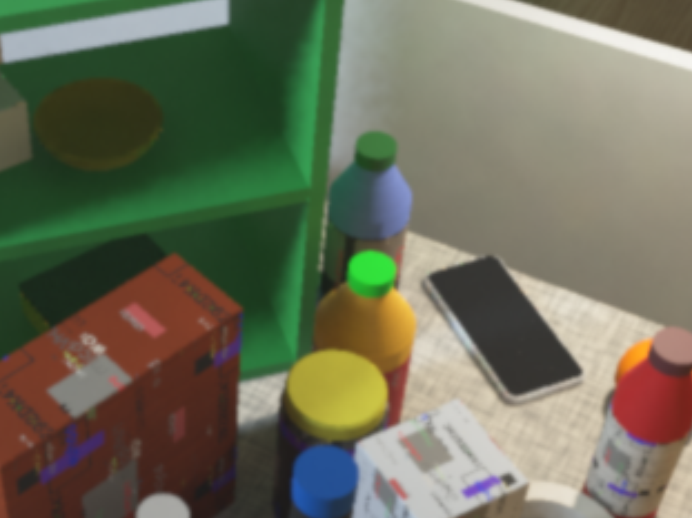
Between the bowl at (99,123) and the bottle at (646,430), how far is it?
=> About 41.6 centimeters
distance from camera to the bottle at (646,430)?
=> About 93.8 centimeters
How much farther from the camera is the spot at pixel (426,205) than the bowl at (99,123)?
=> About 41.5 centimeters
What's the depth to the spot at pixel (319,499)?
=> About 64.7 centimeters
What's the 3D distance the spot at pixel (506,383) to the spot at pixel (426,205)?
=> About 34.1 centimeters
